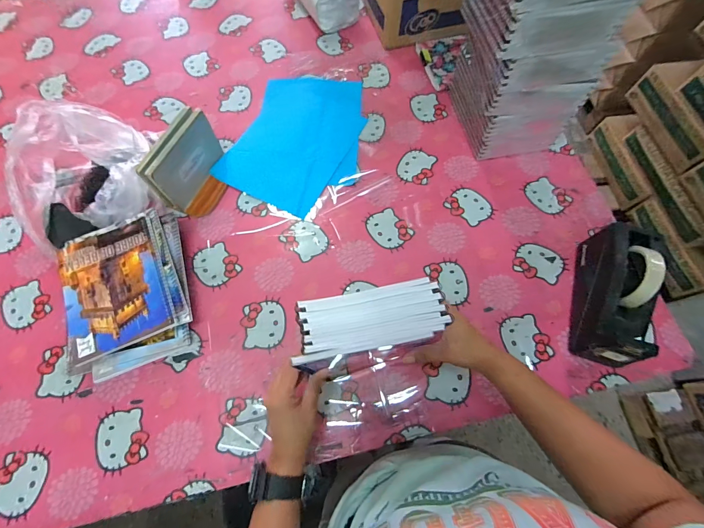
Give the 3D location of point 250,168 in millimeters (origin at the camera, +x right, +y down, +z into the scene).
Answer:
(-201, -189, 647)

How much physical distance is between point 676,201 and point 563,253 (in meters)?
1.06

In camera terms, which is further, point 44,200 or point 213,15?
point 213,15

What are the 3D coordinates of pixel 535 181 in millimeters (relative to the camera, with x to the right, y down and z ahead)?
(361, -161, 640)

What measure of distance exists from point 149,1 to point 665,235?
1.94m

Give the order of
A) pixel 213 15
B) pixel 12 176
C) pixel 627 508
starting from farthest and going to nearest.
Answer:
pixel 213 15 → pixel 12 176 → pixel 627 508

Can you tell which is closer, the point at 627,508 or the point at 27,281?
the point at 627,508

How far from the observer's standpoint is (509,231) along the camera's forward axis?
603 millimetres

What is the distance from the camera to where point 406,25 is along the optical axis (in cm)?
72.9

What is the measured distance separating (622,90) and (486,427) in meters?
1.58

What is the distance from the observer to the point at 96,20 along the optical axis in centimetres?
81.7

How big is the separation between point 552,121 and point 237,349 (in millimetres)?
673

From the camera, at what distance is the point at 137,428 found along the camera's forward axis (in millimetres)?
491

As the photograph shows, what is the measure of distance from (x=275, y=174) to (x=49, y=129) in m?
0.41

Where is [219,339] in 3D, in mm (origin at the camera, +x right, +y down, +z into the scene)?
(-216, 123, 530)

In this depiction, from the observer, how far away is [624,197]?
143.0 cm

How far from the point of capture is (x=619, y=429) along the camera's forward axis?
3.990ft

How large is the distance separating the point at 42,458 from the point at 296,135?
0.68m

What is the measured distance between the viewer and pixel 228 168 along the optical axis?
2.104 ft

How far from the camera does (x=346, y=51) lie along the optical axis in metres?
0.77

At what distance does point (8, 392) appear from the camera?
50.5 cm

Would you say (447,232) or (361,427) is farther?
(447,232)

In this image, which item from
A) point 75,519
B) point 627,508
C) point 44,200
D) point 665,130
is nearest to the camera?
point 627,508
